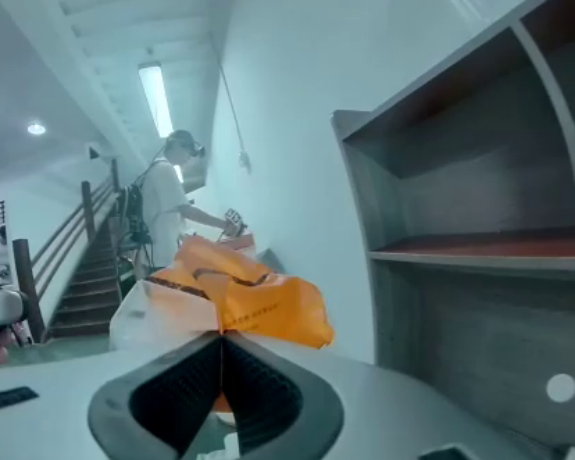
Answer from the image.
Straight-line distance, the surface at (372, 56) to the surface at (45, 243)?
A: 842 centimetres
B: 414 centimetres
C: 3487 centimetres
D: 1713 centimetres
B
What's the camera's distance to the surface at (407, 153)?
A: 40 centimetres
B: 78 centimetres
C: 153 centimetres
A
Tell me the distance from the viewpoint to the surface at (368, 63).
A: 23 centimetres
B: 41 centimetres
C: 13 centimetres
B
In this picture, how far from the camera is the surface at (278, 192)?
A: 107 centimetres
B: 163 centimetres
A
How far is the surface at (56, 302) from me, looking through this camera?
A: 83 centimetres
B: 798 centimetres
C: 176 centimetres
D: 374 centimetres
C
Nearer to camera: the surface at (247, 95), or the surface at (372, 56)?
A: the surface at (372, 56)
B: the surface at (247, 95)
A
Estimate the camera's range to the surface at (45, 243).
A: 358 centimetres
B: 184 centimetres
B
